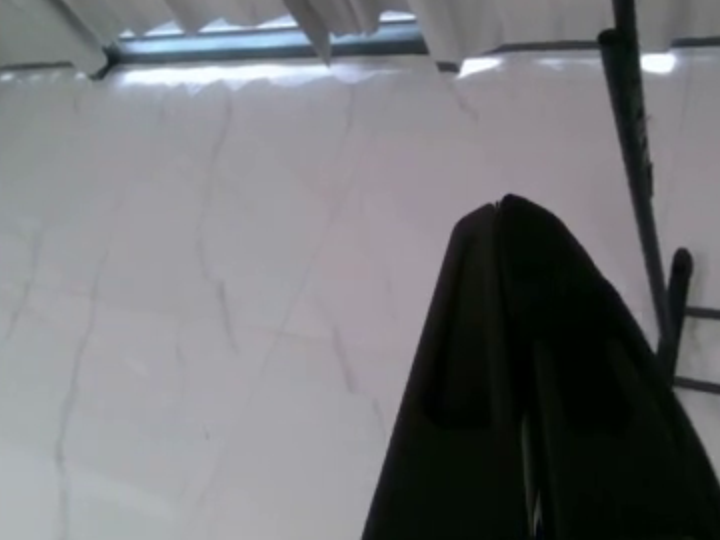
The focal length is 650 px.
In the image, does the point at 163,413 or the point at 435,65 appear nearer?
the point at 163,413

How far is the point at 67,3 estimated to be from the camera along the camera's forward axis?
95.57 inches

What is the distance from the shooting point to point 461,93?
5.838 feet

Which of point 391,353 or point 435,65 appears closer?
point 391,353

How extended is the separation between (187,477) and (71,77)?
191.9 cm

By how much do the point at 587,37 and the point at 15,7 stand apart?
7.058ft

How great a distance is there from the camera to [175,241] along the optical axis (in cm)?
194.8

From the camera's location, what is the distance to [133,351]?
177.8 cm

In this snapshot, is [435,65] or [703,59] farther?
[435,65]

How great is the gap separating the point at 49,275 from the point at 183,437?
845mm

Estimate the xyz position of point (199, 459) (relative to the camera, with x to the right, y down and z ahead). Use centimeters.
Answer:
(-34.7, 41.8, 151.1)

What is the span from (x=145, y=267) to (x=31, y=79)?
144.5 centimetres

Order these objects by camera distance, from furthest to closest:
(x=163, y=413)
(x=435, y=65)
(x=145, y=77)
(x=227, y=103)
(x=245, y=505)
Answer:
(x=145, y=77) > (x=227, y=103) > (x=435, y=65) > (x=163, y=413) > (x=245, y=505)

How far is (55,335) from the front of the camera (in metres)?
1.942

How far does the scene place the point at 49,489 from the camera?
5.408ft

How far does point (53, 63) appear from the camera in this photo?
9.348 ft

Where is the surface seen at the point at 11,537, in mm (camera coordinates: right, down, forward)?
(-788, 610, 1618)

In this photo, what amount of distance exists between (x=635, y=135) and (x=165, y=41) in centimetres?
210.9

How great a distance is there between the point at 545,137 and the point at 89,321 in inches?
52.69

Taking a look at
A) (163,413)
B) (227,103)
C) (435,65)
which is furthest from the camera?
(227,103)

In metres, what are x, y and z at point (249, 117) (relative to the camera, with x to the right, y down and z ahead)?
(-0.345, -0.490, 2.121)

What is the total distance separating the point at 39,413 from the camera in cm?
180.0

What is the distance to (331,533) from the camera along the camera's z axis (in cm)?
128.8
